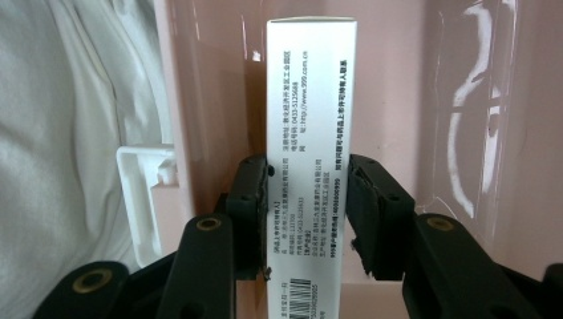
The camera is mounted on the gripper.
In camera coordinates, the white printed carton at (311, 133) has a depth of 9.0 centimetres.
The distance between the lens and the spot at (226, 303) is 4.7 centimetres.
Checking the spot at (280, 213) against the spot at (534, 134), the farther from the camera turns out to be the spot at (534, 134).
The photo places the spot at (286, 192) at a depth of 9.5 centimetres.
The spot at (136, 225) sits 10.5 centimetres from the camera.
